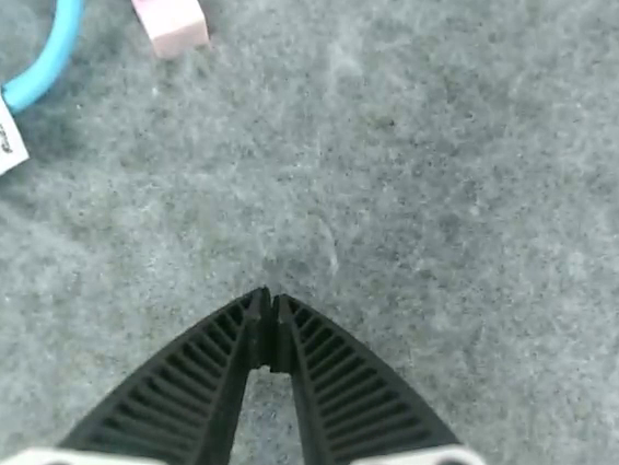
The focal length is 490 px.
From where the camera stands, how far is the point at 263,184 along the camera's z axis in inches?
5.47

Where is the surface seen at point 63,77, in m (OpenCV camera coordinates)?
(-0.068, -0.043, 0.137)

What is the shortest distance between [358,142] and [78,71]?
3.18 inches

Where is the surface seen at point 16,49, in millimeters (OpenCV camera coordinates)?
(-81, -51, 136)

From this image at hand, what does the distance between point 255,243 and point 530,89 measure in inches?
3.70

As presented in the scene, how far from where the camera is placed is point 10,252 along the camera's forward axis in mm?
132

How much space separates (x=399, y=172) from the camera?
143 millimetres

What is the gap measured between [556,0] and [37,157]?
15.8 centimetres

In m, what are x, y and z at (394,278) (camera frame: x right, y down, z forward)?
(0.024, 0.013, 0.140)

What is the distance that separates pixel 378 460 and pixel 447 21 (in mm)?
125

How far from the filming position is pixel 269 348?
4.83 inches

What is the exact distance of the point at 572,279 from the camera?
0.144m

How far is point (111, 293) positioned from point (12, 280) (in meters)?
0.026

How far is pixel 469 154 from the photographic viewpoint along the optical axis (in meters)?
0.145

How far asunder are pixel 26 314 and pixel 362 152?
0.332 ft

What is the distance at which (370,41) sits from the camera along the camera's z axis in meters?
0.145

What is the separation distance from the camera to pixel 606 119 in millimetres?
149

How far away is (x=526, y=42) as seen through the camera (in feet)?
0.489
